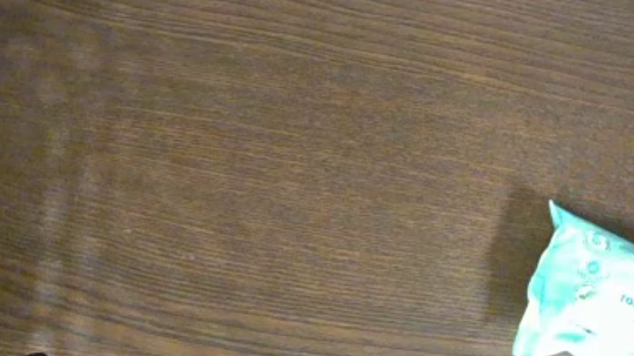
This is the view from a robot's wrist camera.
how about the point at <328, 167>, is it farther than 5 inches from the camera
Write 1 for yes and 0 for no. 1
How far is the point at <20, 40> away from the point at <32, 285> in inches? Estimated: 5.3 inches.
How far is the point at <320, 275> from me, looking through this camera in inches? The point at <320, 275> sits about 11.4 inches away.
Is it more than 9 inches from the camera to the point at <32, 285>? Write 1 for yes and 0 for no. 1
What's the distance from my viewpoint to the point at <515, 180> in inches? Looks like 11.9 inches.
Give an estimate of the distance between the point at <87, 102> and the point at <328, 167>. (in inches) Just about 5.4 inches.
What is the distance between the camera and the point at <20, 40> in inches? About 12.1 inches.
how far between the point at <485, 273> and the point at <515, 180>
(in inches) I get 2.2 inches.
